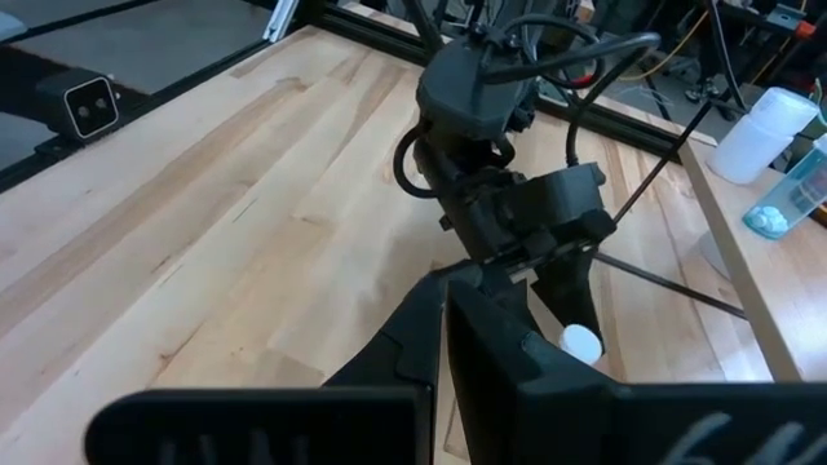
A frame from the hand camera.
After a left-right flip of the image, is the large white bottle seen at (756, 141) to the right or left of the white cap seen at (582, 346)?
Left
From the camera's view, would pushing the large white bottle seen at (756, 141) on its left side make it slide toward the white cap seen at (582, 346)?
No
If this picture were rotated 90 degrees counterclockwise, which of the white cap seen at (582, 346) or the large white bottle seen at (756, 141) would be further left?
The large white bottle
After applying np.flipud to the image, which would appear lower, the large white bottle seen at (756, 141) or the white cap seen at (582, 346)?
The large white bottle
